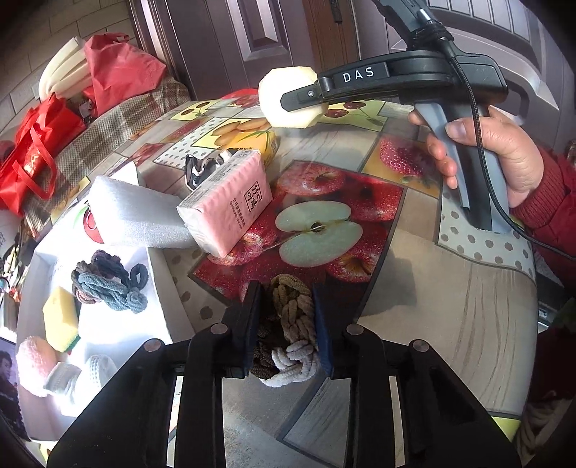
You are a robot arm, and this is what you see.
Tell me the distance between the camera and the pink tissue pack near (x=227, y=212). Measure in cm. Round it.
15 cm.
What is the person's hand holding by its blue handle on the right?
The handle is dark grey, not blue; it's a hand-held gripper tool.
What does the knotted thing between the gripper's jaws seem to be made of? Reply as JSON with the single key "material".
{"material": "rope"}
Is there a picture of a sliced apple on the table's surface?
Yes, a cut apple is pictured on the tabletop.
